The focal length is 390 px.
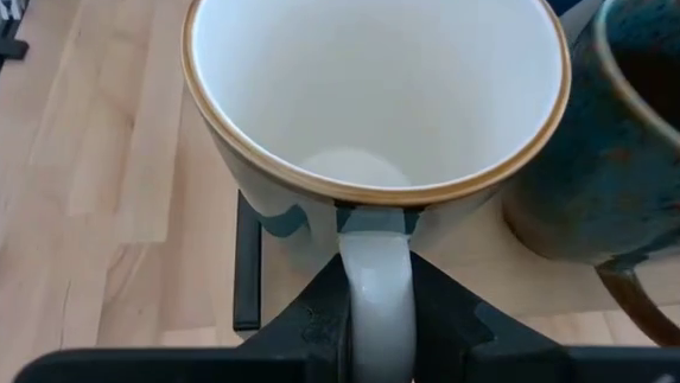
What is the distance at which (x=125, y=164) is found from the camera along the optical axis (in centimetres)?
38.2

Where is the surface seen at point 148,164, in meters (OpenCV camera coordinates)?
(-0.192, -0.027, 0.385)

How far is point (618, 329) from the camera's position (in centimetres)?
34.9

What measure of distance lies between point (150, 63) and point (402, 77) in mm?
411

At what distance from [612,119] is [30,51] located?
1.861 feet

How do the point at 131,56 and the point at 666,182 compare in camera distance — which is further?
the point at 131,56

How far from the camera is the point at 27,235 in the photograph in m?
0.335

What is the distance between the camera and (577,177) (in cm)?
14.8

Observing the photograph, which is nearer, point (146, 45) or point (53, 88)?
point (53, 88)

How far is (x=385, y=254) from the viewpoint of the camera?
0.280ft

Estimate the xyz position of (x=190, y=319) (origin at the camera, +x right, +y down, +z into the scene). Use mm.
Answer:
(-124, 107, 314)

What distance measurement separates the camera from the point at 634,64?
6.63 inches

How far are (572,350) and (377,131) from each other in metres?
0.128

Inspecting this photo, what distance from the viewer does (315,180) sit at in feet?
0.262

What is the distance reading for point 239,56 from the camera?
119mm

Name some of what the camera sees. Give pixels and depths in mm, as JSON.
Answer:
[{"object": "dark mug", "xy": [642, 140], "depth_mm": 121}]

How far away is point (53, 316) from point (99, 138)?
180 millimetres

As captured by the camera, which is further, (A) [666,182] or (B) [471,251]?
(B) [471,251]
